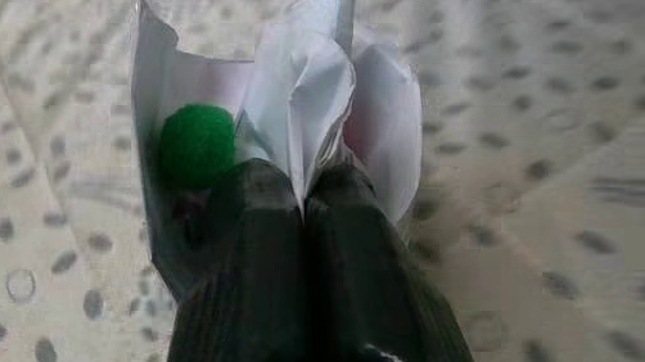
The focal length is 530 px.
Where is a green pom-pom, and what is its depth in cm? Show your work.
Pixel: (197, 144)
Edges: (196, 104), (196, 190)
Size in pixels = 190 - 104 = 86 px
Actual size: about 1.7 cm
Depth = focal length * actual size / size in pixels = 530 * 1.7 / 86 = 10.5 cm
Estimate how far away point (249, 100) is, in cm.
11.5
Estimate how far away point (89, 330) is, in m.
0.146
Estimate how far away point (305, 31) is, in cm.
10.0
